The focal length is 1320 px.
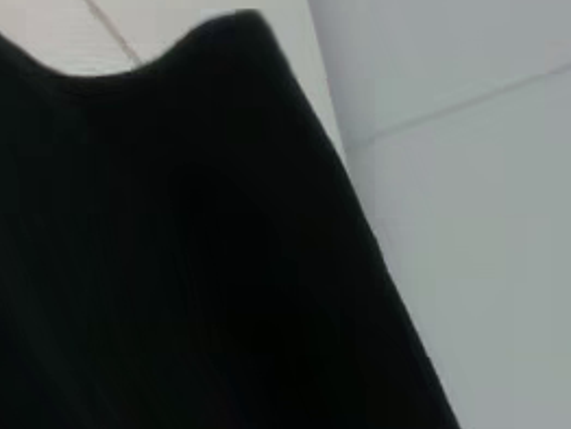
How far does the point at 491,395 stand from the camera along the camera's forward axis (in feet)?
2.48

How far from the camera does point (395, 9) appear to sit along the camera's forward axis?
879 millimetres

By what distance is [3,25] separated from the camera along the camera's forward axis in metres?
0.36

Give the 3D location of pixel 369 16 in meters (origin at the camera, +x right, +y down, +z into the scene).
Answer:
(0.055, -0.130, 0.885)

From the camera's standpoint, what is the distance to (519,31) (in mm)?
842

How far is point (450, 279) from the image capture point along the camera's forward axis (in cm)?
79.4

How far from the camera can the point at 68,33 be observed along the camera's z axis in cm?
41.2

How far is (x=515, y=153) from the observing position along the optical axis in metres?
0.81

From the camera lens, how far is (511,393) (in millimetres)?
752

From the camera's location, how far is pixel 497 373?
2.491ft

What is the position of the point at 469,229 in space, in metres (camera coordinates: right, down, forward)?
(0.112, 0.009, 0.802)
